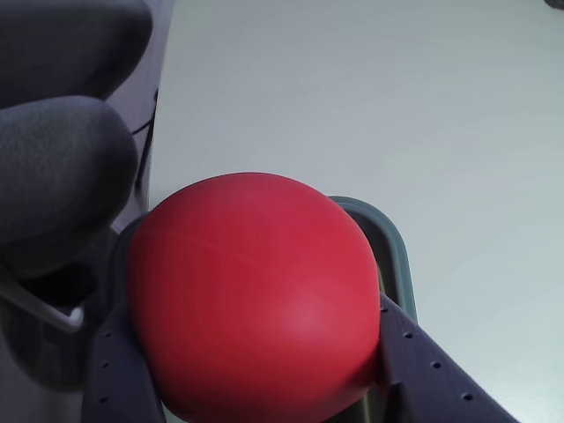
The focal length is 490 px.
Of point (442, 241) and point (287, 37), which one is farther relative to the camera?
point (287, 37)

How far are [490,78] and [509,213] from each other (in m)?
0.125

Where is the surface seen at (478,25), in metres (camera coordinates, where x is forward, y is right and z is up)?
(0.389, 0.147, 0.166)

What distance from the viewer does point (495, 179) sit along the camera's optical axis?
0.991 feet

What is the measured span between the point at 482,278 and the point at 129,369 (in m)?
0.225

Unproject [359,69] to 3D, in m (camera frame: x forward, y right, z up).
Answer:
(0.353, 0.032, 0.105)

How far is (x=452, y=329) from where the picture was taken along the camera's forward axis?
0.825 feet

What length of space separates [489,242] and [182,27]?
0.299 m

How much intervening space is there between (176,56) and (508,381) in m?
0.333

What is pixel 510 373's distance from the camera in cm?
23.5

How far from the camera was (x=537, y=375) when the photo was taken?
0.233 meters

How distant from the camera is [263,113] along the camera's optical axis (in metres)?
0.329

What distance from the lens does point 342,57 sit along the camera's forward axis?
1.181 ft

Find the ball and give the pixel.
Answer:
(256,299)

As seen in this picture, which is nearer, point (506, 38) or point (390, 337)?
point (390, 337)

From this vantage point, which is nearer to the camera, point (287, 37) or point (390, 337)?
point (390, 337)

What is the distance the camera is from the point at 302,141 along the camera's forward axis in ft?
1.037

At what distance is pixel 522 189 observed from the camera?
11.72 inches
